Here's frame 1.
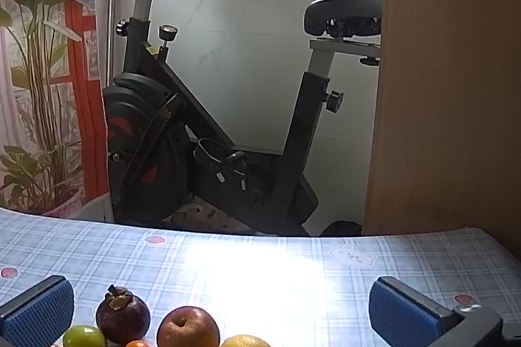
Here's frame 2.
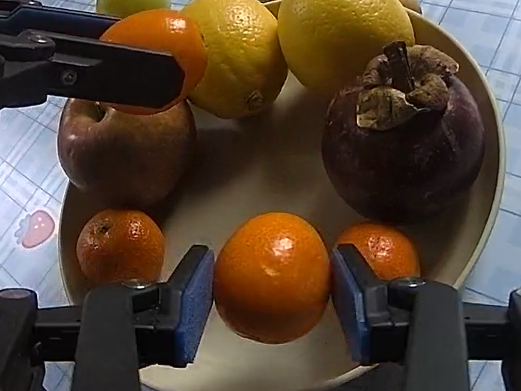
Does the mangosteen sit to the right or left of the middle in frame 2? right
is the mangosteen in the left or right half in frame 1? left
